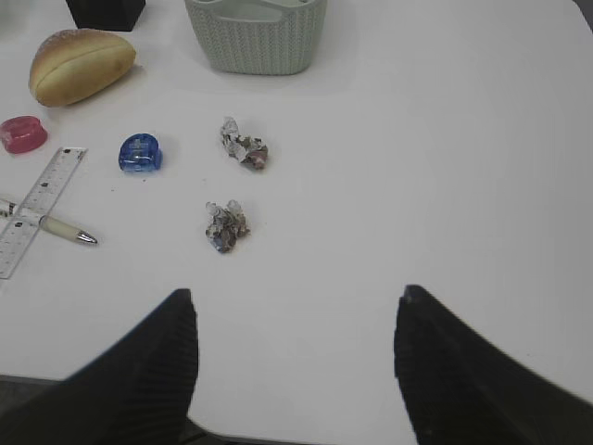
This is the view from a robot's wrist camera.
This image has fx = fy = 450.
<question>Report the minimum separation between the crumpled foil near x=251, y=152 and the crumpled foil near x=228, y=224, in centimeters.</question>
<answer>around 4.8 cm</answer>
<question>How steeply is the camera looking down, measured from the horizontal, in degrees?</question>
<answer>around 55 deg</answer>
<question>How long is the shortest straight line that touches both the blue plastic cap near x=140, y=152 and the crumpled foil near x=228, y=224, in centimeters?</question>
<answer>around 8.3 cm</answer>
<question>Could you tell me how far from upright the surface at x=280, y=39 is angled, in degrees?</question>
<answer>around 9 deg</answer>
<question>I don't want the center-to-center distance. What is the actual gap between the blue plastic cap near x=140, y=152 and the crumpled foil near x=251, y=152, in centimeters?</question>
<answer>around 5.8 cm</answer>
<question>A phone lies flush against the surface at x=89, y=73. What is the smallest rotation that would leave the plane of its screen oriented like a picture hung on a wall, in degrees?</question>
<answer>around 3 deg</answer>
